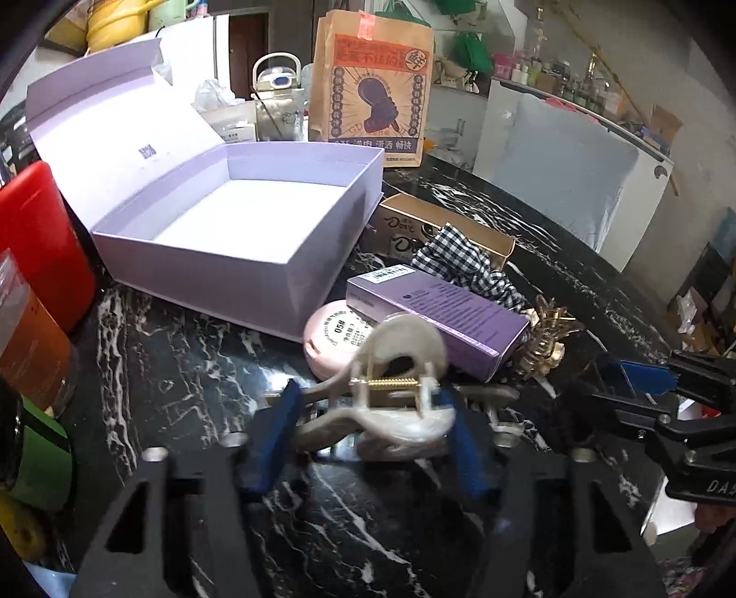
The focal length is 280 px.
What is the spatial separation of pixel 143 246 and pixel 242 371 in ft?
0.376

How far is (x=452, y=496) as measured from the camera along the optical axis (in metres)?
0.111

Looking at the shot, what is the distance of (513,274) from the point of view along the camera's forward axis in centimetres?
22.8

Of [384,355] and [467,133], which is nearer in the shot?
[384,355]

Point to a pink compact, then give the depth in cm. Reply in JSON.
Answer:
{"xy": [336, 336], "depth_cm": 14.6}

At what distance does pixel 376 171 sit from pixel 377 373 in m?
0.221

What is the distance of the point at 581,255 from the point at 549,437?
0.844 feet

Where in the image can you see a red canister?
(37, 239)

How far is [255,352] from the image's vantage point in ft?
0.532

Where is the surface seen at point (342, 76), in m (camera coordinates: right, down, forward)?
(-0.030, -0.289, 0.257)

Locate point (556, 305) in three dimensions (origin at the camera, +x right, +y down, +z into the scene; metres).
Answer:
(0.165, -0.005, 0.206)

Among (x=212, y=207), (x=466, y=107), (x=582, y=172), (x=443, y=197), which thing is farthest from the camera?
(x=466, y=107)

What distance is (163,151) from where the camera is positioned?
0.224 metres

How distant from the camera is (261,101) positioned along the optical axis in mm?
354

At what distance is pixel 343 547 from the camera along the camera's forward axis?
9.3cm

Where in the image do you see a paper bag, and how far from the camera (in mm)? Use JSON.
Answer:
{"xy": [373, 92], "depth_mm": 287}

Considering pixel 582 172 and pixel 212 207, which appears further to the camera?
pixel 582 172

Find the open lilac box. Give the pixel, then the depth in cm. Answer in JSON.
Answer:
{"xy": [221, 272], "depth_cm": 14.4}

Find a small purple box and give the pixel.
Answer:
(437, 318)

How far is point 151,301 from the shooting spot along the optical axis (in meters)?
0.183

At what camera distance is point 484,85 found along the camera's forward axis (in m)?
1.776

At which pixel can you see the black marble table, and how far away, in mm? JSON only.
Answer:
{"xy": [193, 368], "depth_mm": 150}

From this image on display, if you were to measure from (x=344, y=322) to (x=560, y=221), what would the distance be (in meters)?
0.843
